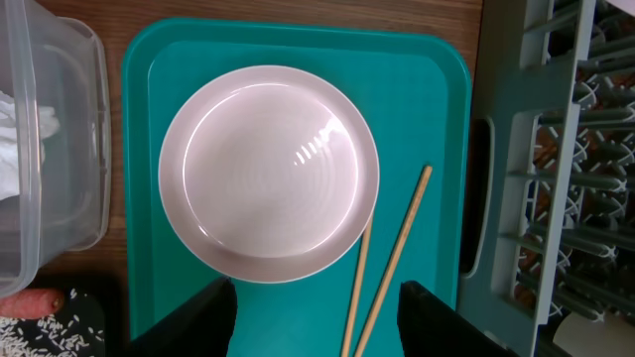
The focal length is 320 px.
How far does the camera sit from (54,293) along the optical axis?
0.855 feet

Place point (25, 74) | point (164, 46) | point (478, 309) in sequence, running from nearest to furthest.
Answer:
point (25, 74) → point (164, 46) → point (478, 309)

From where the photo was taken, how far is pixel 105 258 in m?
0.286

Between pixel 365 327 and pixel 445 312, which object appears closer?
pixel 445 312

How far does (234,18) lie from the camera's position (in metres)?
0.280

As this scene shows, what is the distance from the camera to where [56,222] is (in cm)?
26.8

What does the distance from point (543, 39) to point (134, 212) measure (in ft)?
1.179

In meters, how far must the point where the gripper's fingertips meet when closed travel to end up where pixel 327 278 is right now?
0.225

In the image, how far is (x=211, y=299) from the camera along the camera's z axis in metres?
0.076

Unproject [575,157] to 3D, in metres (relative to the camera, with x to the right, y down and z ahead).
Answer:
(0.245, -0.021, 0.303)

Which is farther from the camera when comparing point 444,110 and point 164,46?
point 444,110

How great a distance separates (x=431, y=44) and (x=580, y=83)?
0.145 metres

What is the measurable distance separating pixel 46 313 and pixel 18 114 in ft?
0.590

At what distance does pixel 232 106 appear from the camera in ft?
0.906

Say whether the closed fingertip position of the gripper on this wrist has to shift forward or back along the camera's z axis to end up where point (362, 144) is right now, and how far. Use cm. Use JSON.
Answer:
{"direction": "forward", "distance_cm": 19.0}

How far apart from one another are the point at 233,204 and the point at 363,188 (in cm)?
11.8

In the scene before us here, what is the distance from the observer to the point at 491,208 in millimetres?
284

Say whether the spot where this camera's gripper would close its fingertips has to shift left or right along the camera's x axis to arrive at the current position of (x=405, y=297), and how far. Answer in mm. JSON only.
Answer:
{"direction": "right", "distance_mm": 25}

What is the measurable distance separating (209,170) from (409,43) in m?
0.210

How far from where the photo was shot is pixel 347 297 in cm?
31.6

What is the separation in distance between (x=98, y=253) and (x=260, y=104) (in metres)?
0.196

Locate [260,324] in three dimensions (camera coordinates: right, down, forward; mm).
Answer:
(-55, 140, 308)

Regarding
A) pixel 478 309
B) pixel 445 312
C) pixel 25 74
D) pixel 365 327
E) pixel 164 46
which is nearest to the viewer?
pixel 445 312

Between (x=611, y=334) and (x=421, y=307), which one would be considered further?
(x=611, y=334)

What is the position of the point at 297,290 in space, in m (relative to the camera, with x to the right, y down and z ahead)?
(-0.020, 0.107, 0.309)

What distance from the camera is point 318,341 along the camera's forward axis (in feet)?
1.041

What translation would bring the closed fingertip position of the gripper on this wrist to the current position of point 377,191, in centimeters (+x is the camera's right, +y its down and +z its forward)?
(5.4, -2.2, 19.0)
